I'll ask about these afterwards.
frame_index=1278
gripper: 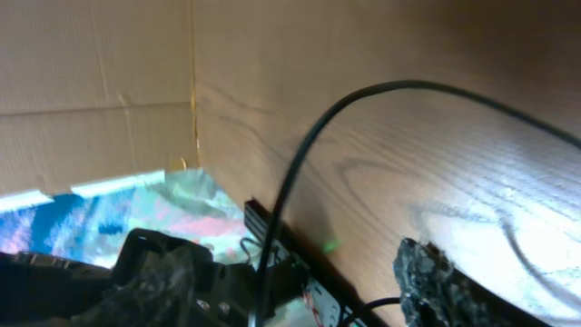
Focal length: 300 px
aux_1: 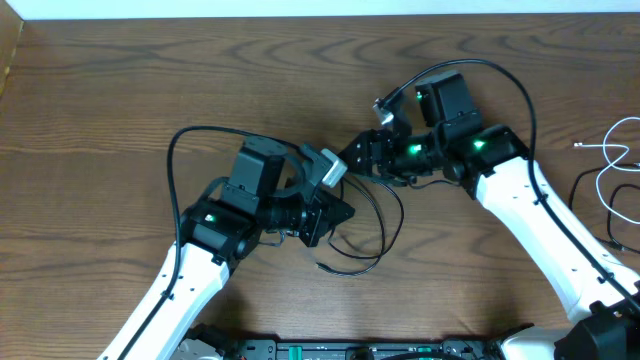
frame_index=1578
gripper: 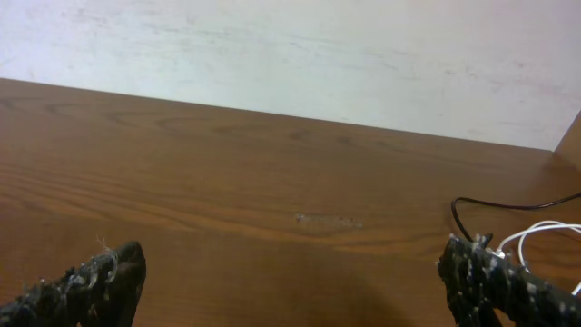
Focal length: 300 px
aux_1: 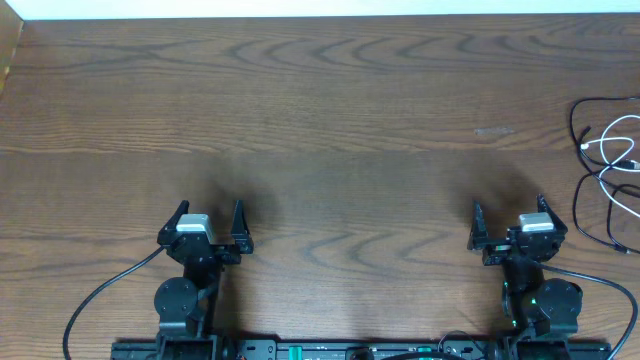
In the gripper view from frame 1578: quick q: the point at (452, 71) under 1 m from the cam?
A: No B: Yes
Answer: B
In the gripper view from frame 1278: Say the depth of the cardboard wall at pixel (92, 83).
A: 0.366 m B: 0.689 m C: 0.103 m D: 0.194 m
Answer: B
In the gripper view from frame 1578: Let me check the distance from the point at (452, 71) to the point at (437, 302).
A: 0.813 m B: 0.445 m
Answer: B
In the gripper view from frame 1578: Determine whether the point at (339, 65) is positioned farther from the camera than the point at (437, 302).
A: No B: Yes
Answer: B
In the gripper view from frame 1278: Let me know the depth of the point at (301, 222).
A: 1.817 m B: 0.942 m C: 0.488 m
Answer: C
